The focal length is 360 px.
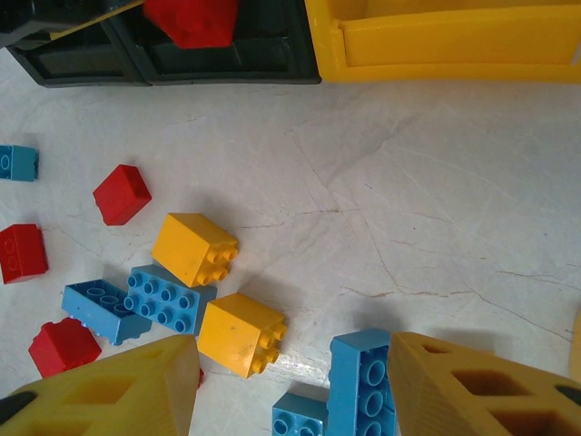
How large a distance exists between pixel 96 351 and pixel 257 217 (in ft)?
0.619

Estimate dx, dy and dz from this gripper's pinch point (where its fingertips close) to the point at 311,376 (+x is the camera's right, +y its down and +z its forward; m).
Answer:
(0.014, 0.061, 0.125)

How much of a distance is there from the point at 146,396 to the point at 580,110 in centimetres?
20.3

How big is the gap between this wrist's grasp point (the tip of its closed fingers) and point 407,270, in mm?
119

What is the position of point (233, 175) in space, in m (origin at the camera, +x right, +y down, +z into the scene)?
(-0.035, -0.029, 0.241)

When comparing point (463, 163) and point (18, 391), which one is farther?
point (463, 163)

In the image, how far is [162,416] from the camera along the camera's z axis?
6.9 centimetres

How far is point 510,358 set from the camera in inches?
6.79

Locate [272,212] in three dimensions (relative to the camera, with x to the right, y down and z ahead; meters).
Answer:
(-0.009, -0.005, 0.228)

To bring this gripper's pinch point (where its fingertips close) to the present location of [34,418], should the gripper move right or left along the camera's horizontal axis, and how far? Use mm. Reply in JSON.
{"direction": "left", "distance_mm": 42}

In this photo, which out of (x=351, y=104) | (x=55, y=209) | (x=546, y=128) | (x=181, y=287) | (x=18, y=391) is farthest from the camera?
(x=55, y=209)

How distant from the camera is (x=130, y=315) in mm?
252

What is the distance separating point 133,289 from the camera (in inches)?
10.07

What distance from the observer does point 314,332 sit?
217 mm

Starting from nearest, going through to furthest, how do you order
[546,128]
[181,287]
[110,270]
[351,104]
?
[546,128], [351,104], [181,287], [110,270]

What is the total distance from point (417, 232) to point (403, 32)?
0.320 feet

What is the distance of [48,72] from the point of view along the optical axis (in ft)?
0.886

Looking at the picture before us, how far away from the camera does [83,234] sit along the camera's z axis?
30.7cm

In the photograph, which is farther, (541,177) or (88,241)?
(88,241)

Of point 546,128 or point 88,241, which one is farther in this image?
point 88,241

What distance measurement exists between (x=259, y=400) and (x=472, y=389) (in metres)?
0.191

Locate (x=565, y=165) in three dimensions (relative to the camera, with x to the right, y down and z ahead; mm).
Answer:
(129, -25, 163)

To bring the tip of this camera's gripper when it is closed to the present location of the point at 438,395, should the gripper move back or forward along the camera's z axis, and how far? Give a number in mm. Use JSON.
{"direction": "back", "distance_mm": 29}

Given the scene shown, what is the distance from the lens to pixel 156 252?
0.229 meters

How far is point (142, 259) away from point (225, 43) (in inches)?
6.88

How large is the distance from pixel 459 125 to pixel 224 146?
0.475 ft

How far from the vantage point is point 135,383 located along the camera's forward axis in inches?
2.62
